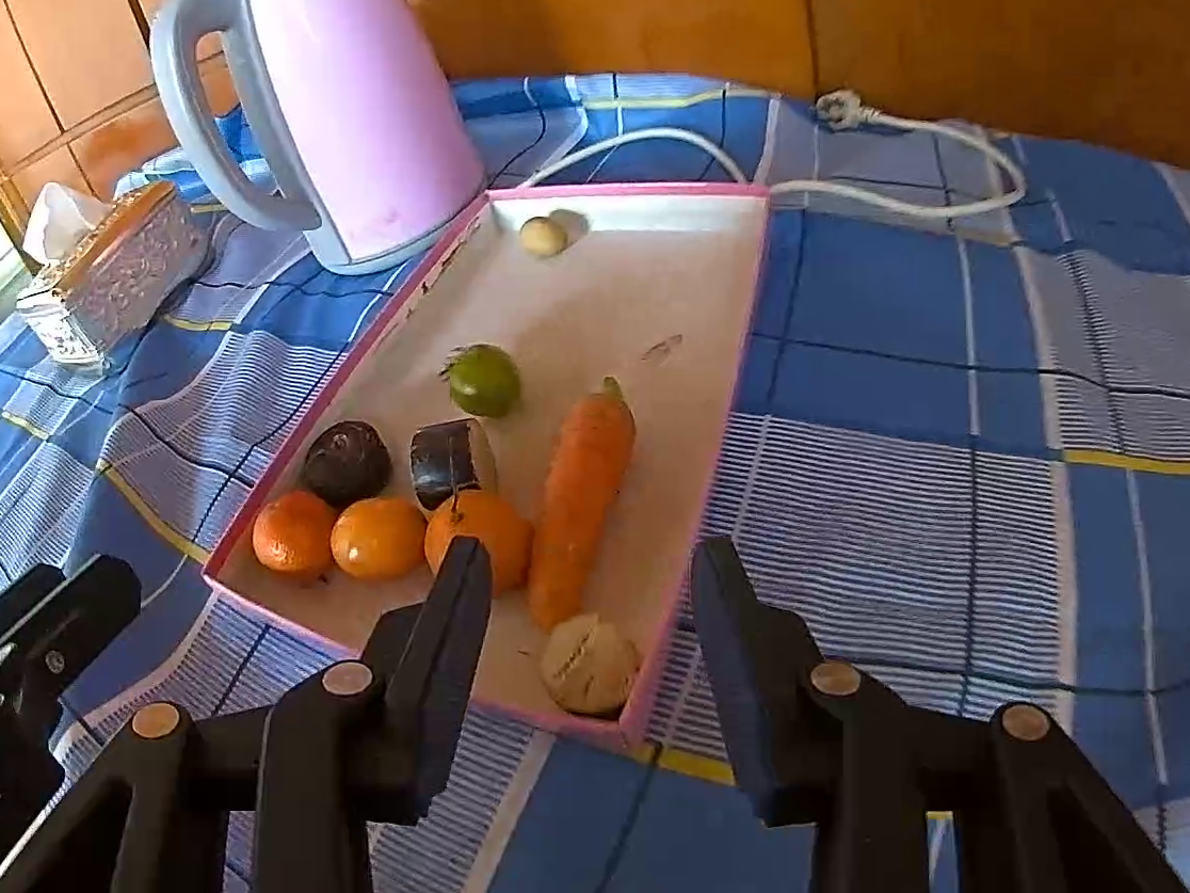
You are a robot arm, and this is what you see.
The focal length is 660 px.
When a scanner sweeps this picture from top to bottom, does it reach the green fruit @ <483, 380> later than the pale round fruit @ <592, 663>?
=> no
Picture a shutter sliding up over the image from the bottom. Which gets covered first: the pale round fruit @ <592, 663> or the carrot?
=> the pale round fruit
